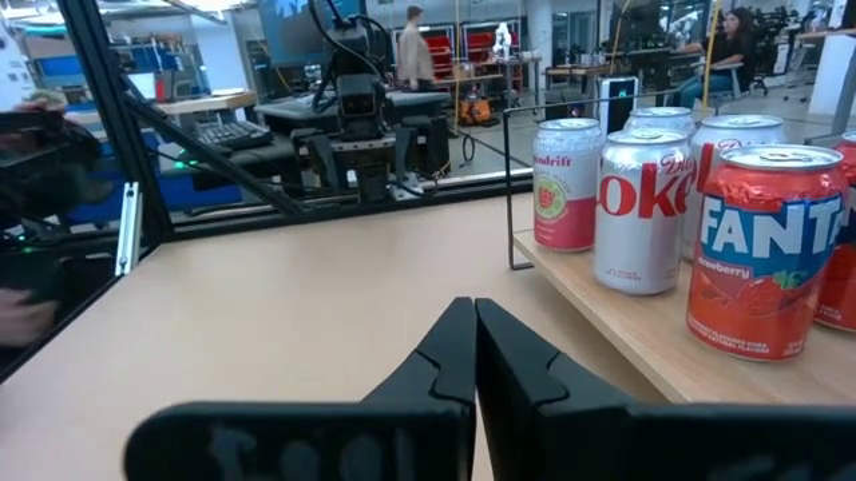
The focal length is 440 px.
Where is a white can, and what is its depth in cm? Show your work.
Position in the image: (646, 165)
Edges: (599, 203), (680, 216)
Apparent span = √((680 − 599)² + (216 − 203)²) = 82 px
Physical span ≈ 5.8 cm
Depth = focal length × physical span ÷ apparent span = 440 × 5.8 ÷ 82 = 31.1 cm
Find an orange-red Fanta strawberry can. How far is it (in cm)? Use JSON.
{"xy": [773, 206], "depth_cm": 22.0}
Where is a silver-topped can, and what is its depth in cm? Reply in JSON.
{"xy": [726, 132], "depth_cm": 33.1}
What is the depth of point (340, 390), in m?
0.339
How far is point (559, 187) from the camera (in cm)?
40.6
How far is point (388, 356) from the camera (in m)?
0.376
